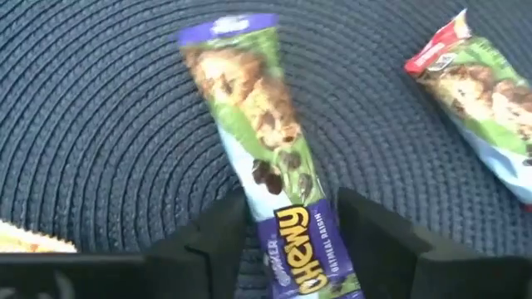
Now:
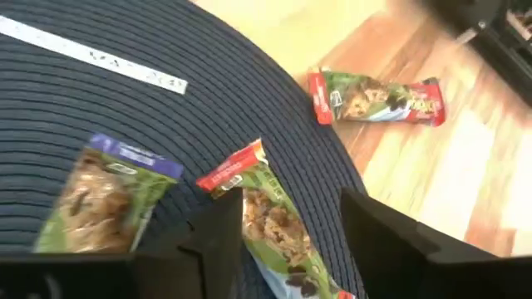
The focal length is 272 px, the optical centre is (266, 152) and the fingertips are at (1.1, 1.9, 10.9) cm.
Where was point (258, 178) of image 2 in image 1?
[475, 52]
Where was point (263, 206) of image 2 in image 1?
[488, 81]
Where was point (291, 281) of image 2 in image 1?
[530, 160]
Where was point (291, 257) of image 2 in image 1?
[530, 134]
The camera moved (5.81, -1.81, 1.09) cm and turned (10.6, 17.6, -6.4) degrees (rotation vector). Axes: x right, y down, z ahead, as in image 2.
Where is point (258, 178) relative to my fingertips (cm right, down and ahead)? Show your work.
Match in image 1: (475, 52)
Lens distortion: small
Without the rotation = (475, 52) rotated by (-10.6, -17.6, 6.4) degrees = (365, 132)
Parallax in x = 365 - 258 = 107 px
Pixels from centre = 365 - 266 = 99 px
Depth = (focal length · move right - pixels from centre · move ahead) / parallax = (272 · 5.81 - 99 · 1.09) / 107 = (1580.32 - 107.91) / 107 = 1472.41 / 107 = 13.8 cm
Right of the camera = (x - centre x) · depth / focal length = (258 - 266) · 13.8 / 272 = -0.4 cm
Down from the camera = (y - centre y) · depth / focal length = (178 - 152) · 13.8 / 272 = 1.3 cm
From the fingertips = (right, down, depth) - fingertips = (-0.4, 1.3, 13.8) - (1.1, 1.9, 10.9) = (-1.5, -0.6, 2.9) cm
Would closing now pinch that exact spot? no
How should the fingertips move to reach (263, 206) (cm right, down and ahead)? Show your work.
Match in image 1: (488, 81)
Lens distortion: small
Without the rotation = (488, 81) rotated by (-10.6, -17.6, 6.4) degrees = (374, 157)
Parallax in x = 374 - 263 = 111 px
Pixels from centre = 374 - 266 = 108 px
Depth = (focal length · move right - pixels from centre · move ahead) / parallax = (272 · 5.81 - 108 · 1.09) / 111 = (1580.32 - 117.72) / 111 = 1462.6 / 111 = 13.2 cm
Right of the camera = (x - centre x) · depth / focal length = (263 - 266) · 13.2 / 272 = -0.1 cm
Down from the camera = (y - centre y) · depth / focal length = (206 - 152) · 13.2 / 272 = 2.6 cm
From the fingertips = (right, down, depth) - fingertips = (-0.1, 2.6, 13.2) - (1.1, 1.9, 10.9) = (-1.2, 0.7, 2.3) cm
Would closing now pinch that exact spot? no
